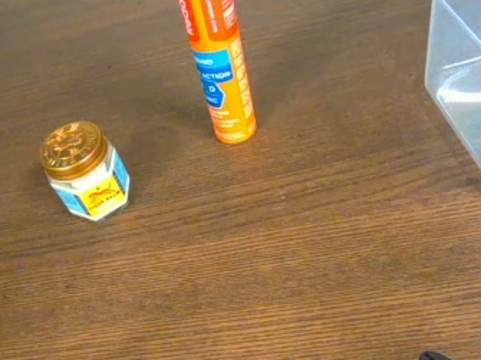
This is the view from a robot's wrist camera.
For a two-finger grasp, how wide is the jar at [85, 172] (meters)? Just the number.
0.042

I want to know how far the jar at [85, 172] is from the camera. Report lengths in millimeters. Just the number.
263

